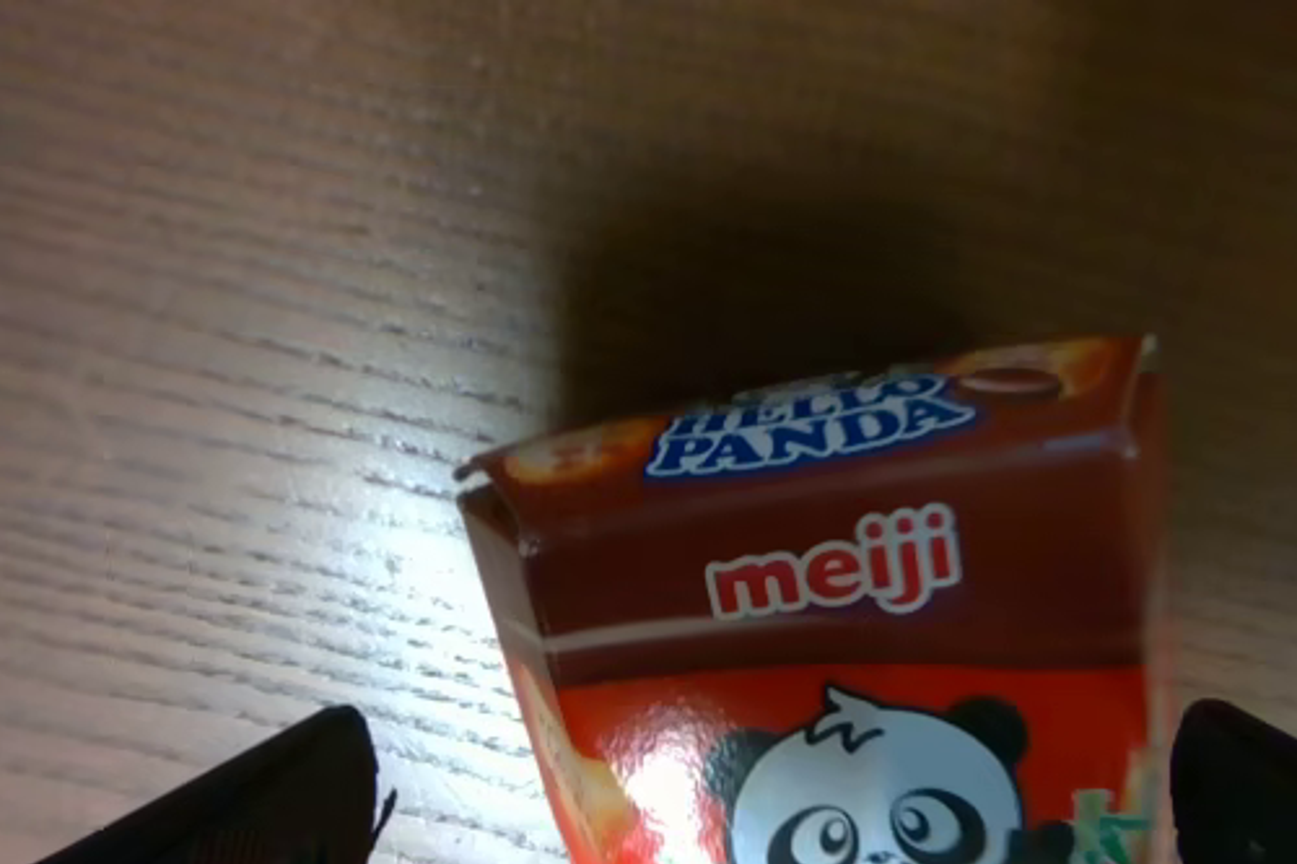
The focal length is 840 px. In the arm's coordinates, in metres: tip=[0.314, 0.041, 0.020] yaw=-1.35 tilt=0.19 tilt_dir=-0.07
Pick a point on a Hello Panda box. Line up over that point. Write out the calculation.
Hello Panda box: pixel (815, 569)
Spot straight below the gripper: (758, 772)
Offset right in the image ≈ 0.005 m
Offset up in the image ≈ 0.028 m
Image right, in the arm's axes = (cos(yaw), sin(yaw)) = (cos(-1.35), sin(-1.35)) = (0.219, -0.976)
Image up, in the arm's axes = (-sin(yaw), cos(yaw)) = (0.976, 0.219)
Move = offset right × image right + offset up × image up = 0.005 × (0.219, -0.976) + 0.028 × (0.976, 0.219) = (0.028, 0.001) m
Goal = tip + move = (0.314, 0.041) + (0.028, 0.001) = (0.342, 0.042) m
Distance to move = √(0.028² + 0.001²) = 0.028 m
Lined up before moving (within 0.02 m)? 0.028 ≥ 0.02, so no
